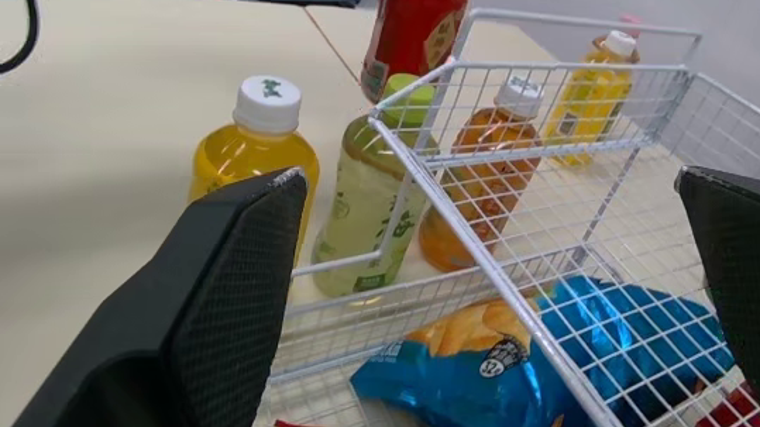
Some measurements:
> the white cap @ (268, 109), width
0.028 meters.
